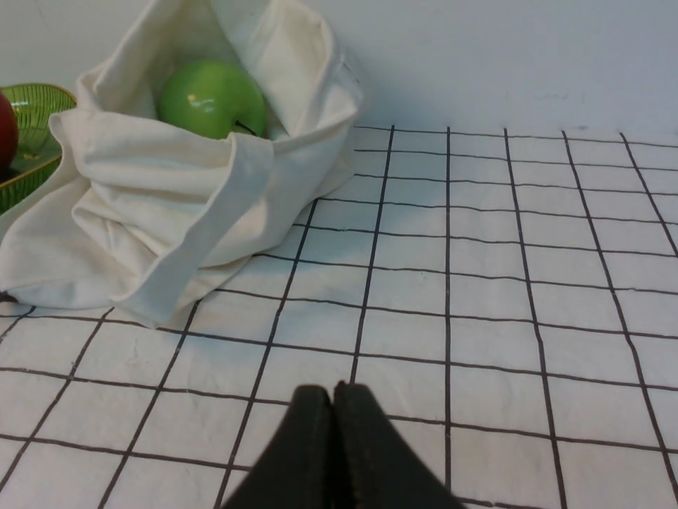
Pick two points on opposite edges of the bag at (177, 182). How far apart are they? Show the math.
Physical size ≈ 14.9 cm
Edges: (76, 89), (255, 253)
Size in pixels = √((255 - 76)² + (253 - 89)²) = 243 px
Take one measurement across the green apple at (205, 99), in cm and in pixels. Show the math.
Physical size ≈ 7.5 cm
Edges: (159, 99), (263, 99)
Size in pixels = 263 - 159 = 104 px
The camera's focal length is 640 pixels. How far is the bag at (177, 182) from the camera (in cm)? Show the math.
Distance = focal length · physical size / size in pixels = 640 · 14.9 / 243 = 39.2 cm
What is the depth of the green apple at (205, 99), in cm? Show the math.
Distance = focal length · physical size / size in pixels = 640 · 7.5 / 104 = 46.2 cm
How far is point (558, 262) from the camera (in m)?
0.398
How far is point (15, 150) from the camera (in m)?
0.482
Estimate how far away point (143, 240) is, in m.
0.374
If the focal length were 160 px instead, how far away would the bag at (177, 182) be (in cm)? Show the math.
Distance = focal length · physical size / size in pixels = 160 · 14.9 / 243 = 9.8 cm
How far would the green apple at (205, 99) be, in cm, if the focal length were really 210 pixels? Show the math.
Distance = focal length · physical size / size in pixels = 210 · 7.5 / 104 = 15.1 cm
